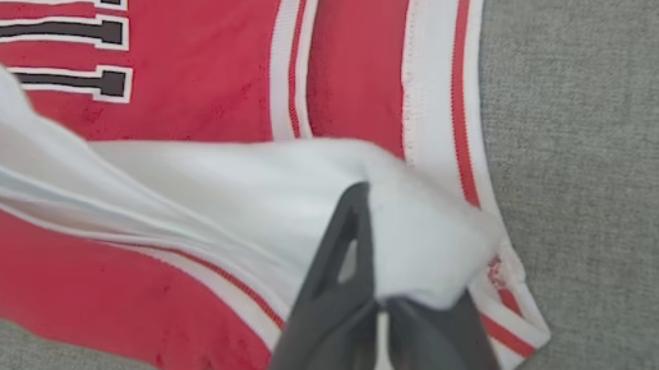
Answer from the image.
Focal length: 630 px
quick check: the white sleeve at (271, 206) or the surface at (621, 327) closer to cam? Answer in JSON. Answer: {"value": "white sleeve at (271, 206)"}
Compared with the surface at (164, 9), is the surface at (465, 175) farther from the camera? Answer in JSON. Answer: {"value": false}
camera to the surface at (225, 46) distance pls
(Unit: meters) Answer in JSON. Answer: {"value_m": 0.201}
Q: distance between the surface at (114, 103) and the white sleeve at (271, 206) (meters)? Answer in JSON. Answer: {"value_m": 0.116}
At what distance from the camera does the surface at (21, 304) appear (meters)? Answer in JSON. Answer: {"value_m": 0.217}
